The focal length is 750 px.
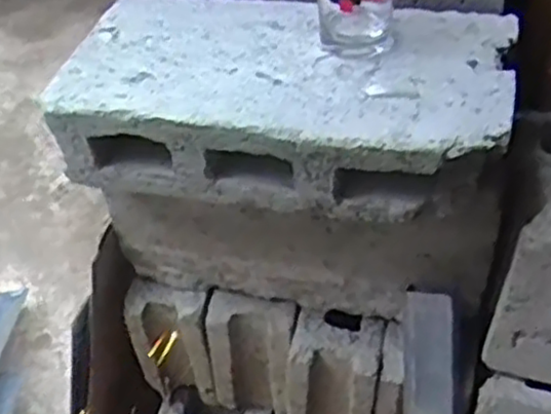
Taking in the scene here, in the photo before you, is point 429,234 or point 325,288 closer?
point 429,234

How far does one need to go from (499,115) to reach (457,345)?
27.9 centimetres

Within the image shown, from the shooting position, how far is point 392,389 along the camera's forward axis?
2.704 feet

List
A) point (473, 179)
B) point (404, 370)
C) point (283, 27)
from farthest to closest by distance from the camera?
point (404, 370) → point (283, 27) → point (473, 179)

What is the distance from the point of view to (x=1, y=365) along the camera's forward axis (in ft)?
4.145

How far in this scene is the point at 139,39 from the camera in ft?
2.327

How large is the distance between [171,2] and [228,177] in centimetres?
20.7

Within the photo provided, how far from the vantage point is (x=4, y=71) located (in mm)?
2019

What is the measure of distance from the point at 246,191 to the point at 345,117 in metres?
0.117

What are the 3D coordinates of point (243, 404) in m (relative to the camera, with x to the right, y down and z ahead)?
(-0.041, 0.256, 0.982)

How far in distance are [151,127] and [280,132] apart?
11.5 centimetres

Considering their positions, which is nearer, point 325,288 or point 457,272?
point 457,272

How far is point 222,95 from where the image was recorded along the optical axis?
631mm

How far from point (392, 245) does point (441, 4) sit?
0.233 m

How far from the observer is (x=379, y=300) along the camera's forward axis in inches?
31.95

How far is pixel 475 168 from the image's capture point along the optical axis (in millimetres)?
603

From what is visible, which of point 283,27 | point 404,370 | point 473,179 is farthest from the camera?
point 404,370

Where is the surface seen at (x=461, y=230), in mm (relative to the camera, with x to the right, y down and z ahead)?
(170, 22, 695)

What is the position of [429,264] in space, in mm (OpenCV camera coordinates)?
(152, 57, 750)

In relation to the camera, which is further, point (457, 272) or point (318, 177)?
point (457, 272)

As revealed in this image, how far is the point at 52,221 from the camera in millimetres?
1643

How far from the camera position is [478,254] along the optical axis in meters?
0.713

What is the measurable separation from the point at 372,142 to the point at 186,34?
22.6 centimetres
